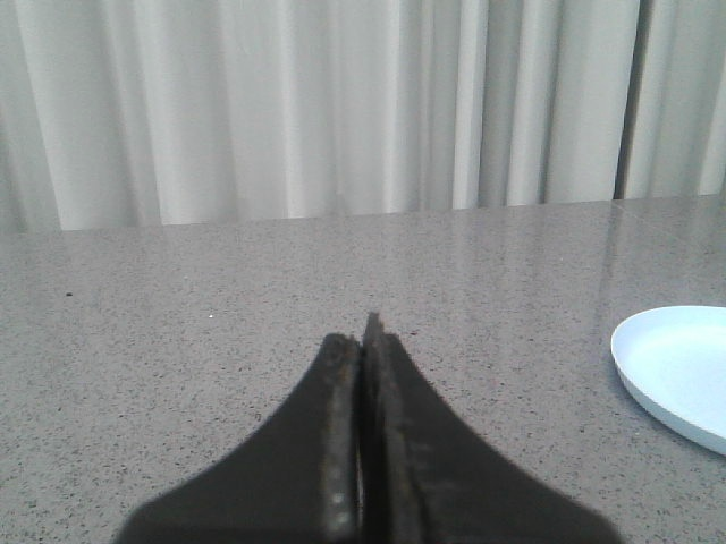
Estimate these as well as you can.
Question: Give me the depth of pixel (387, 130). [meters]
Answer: Approx. 0.756m

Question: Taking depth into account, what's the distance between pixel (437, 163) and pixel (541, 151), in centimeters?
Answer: Approx. 15.4cm

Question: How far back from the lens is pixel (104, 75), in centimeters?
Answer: Approx. 72.2cm

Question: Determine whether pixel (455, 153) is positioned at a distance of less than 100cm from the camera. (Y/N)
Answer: Y

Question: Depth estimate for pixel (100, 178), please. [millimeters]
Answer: Approx. 756mm

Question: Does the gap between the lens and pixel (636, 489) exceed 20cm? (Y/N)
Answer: Y

